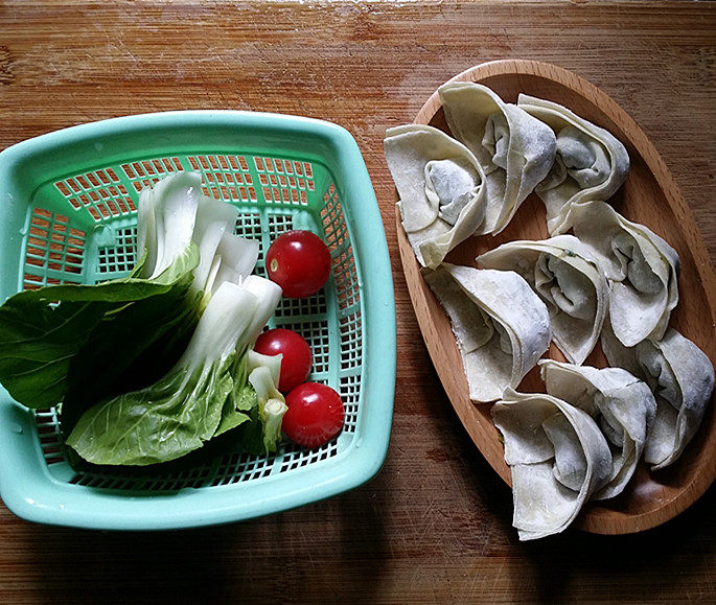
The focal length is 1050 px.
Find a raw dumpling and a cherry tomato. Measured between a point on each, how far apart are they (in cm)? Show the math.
Raw dumpling: pixel (550, 460), depth ≈ 47.8 cm
Cherry tomato: pixel (298, 263), depth ≈ 45.9 cm
Offset in the image plane ≈ 14.4 cm
Depth offset = 47.8 − 45.9 = 1.9 cm
Straight-line distance = √(offset in the image plane² + depth offset²) = √(14.4² + 1.9²) = 14.5 cm
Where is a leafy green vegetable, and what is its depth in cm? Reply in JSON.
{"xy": [194, 389], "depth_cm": 43.8}
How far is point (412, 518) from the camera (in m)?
0.486
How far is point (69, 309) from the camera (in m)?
0.411
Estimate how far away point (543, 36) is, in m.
0.519
